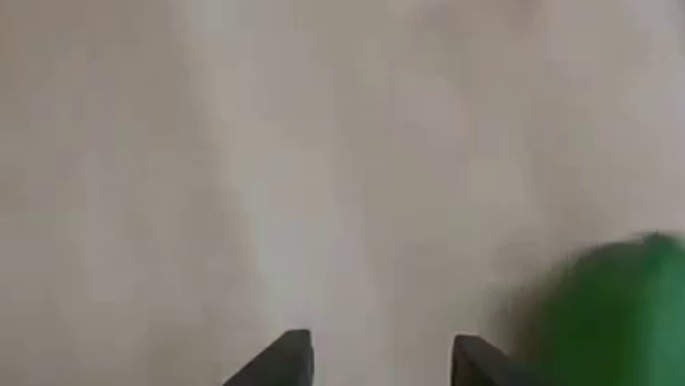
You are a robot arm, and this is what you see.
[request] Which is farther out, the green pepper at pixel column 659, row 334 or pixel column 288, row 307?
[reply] Pixel column 288, row 307.
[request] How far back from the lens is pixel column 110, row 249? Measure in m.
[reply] 0.223 metres.
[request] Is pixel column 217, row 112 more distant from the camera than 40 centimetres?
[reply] No.
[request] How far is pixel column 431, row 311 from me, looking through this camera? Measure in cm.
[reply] 25.3 centimetres.
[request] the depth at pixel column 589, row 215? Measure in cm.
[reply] 29.2 centimetres.
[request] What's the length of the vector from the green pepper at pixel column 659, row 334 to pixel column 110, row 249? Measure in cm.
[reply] 19.7 centimetres.
